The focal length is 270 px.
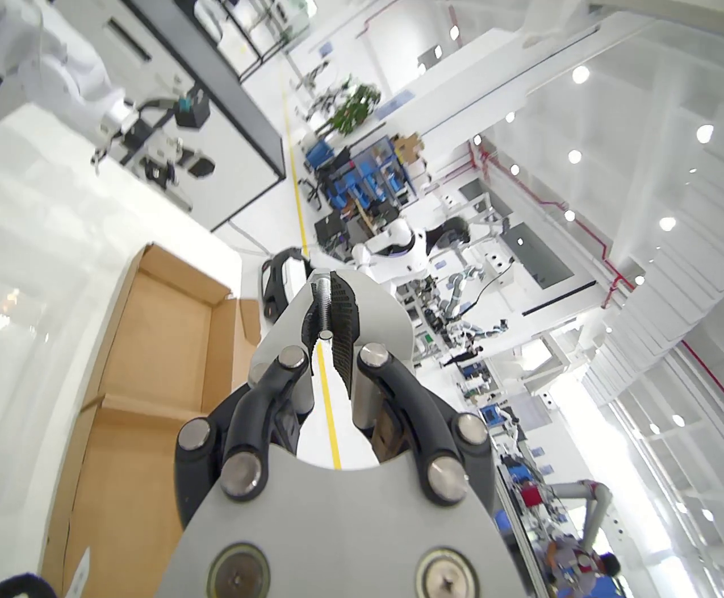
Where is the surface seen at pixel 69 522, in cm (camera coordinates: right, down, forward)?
(-34.3, 26.5, 27.7)

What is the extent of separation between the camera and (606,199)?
4.03m

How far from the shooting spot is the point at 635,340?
416.7 cm

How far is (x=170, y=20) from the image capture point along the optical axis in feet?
2.32

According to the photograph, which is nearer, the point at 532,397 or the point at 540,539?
the point at 540,539

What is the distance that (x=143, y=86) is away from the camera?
666mm

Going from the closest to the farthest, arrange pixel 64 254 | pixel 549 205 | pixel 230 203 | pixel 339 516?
pixel 339 516, pixel 64 254, pixel 230 203, pixel 549 205

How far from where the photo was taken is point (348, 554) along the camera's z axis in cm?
4.8

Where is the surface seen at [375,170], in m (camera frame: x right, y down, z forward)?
(0.183, -2.179, 4.570)

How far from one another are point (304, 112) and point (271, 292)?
5.00 metres

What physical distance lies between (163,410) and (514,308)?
5972 millimetres

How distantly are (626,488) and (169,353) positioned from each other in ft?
23.98

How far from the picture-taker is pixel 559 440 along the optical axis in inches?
197.52

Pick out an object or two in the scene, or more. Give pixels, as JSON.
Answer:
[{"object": "bolt", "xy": [322, 306]}]

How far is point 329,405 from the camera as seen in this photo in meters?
2.21

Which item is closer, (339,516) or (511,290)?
(339,516)

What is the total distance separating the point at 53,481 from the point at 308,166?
17.404ft

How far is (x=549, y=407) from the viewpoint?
5.58 m
